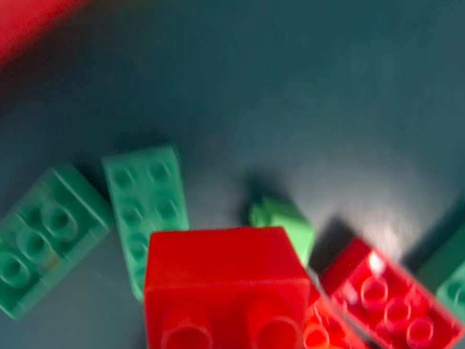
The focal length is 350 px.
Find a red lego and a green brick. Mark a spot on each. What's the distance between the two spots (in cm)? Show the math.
Red lego: pixel (396, 310), depth ~ 17.8 cm
Green brick: pixel (53, 227), depth ~ 16.1 cm
Offset in the image plane ~ 17.2 cm
Depth offset = 17.8 - 16.1 = 1.7 cm
Total distance = sqrt(offset in the image plane**2 + depth offset**2) = sqrt(17.2**2 + 1.7**2) = 17.3 cm
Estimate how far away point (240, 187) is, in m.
0.184
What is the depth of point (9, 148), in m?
0.177
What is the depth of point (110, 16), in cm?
16.7
